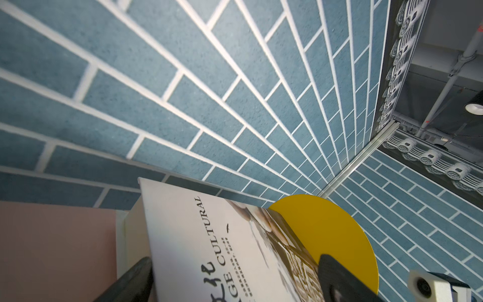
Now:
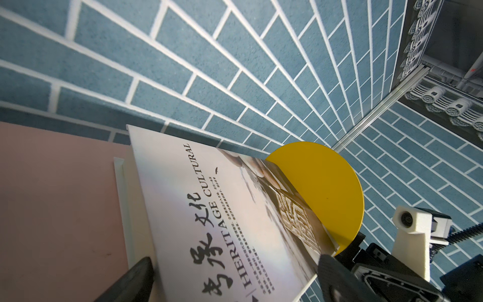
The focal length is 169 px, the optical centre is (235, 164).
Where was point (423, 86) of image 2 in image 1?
[396, 137]
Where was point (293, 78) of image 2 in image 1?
[291, 132]
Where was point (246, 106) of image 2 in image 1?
[247, 158]
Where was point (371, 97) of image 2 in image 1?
[355, 146]
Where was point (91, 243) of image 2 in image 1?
out of view
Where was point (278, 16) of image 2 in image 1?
[281, 83]
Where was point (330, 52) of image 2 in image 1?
[323, 111]
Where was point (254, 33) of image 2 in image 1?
[259, 96]
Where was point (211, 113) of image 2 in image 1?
[213, 165]
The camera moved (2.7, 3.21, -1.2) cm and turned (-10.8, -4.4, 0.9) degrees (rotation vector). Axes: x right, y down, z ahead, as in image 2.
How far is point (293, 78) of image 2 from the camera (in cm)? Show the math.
In image 1: (291, 132)
Lens distortion: small, but non-square pixels can throw off triangulation
Depth: about 34.4 cm
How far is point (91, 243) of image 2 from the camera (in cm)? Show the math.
In image 1: out of view, so can't triangulate
Depth: about 11.3 cm
